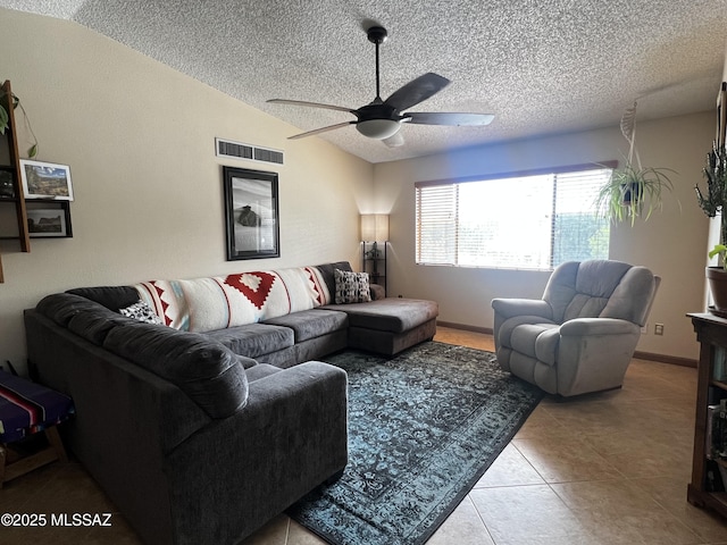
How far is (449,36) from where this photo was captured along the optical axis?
2410 mm

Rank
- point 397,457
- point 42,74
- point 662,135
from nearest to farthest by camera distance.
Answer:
1. point 397,457
2. point 42,74
3. point 662,135

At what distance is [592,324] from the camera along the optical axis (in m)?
2.58

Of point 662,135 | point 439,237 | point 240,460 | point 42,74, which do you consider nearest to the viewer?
point 240,460

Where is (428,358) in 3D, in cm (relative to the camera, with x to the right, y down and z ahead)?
(65, 85, 362)

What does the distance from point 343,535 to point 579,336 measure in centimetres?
204

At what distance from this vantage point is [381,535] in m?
1.49

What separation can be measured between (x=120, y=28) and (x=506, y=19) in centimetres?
273

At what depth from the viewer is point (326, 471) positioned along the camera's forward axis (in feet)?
5.67

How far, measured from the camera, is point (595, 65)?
258 cm

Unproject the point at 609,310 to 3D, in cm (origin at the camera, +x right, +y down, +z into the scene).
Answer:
(193, 30, 285)

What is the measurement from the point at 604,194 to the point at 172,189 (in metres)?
4.04

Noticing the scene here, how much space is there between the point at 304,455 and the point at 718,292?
1.90 m

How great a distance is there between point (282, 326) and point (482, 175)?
299 centimetres

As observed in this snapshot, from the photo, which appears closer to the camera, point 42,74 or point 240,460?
point 240,460

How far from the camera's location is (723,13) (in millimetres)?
2037

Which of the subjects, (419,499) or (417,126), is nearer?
(419,499)

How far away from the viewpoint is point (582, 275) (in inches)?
129

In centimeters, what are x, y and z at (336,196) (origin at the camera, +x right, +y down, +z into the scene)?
(-36, -102, 491)

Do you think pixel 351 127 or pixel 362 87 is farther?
pixel 351 127

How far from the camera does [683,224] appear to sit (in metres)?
3.31

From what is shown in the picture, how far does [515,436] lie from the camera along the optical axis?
2242 mm

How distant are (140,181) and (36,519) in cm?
239
